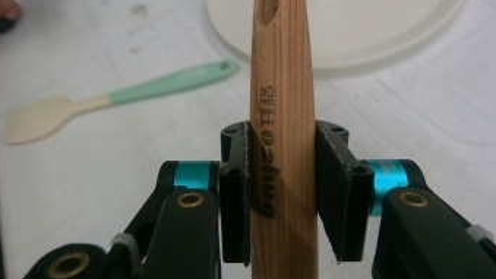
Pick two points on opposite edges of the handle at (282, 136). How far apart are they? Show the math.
Actual size ≈ 1.8 cm
Opposite edges: (253, 137), (313, 136)
Size in pixels = √((313 − 253)² + (137 − 136)²) = 60 px
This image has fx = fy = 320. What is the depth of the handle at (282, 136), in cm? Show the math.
Distance = focal length × actual size ÷ size in pixels = 320 × 1.8 ÷ 60 = 9.6 cm
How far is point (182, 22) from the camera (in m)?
0.286
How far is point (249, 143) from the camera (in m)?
0.094
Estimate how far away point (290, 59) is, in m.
0.090
